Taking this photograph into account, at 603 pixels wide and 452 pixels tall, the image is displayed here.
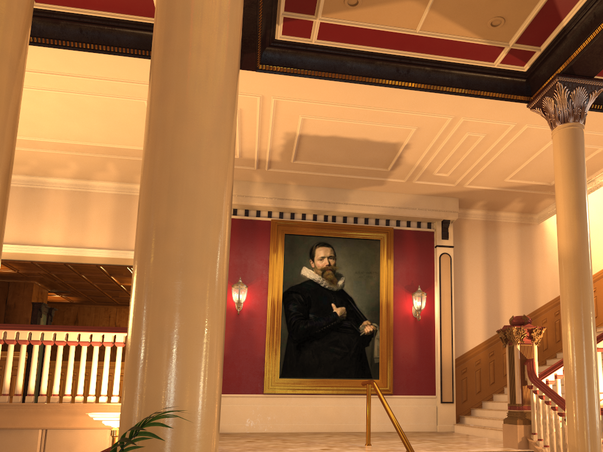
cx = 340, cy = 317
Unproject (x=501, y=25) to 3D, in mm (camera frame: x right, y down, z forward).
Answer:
(1692, -3180, 5570)

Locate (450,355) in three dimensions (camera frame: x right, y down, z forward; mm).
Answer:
(2216, 786, 10418)

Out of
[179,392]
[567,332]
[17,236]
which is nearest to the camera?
[179,392]

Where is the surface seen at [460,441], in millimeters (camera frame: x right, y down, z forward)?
(1822, 1889, 7763)

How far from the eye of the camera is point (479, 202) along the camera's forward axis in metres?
10.9

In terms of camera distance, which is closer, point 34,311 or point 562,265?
point 562,265

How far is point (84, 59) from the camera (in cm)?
637

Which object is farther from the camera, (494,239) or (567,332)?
(494,239)

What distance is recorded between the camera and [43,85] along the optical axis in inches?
272

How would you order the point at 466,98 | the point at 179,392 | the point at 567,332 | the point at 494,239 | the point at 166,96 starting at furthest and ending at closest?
the point at 494,239 → the point at 466,98 → the point at 567,332 → the point at 166,96 → the point at 179,392

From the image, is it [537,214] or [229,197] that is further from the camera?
[537,214]

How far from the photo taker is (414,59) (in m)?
6.12

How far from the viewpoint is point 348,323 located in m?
10.2

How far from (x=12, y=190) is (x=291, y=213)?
208 inches

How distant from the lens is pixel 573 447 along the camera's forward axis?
555 centimetres

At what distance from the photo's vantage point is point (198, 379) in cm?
179

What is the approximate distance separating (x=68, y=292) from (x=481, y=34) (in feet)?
37.5

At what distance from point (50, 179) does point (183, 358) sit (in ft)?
32.5

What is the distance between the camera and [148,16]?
5.49 m

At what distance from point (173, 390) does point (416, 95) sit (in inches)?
255

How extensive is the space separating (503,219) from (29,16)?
35.1 feet

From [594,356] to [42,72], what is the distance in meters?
7.66

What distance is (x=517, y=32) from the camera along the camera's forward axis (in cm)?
568
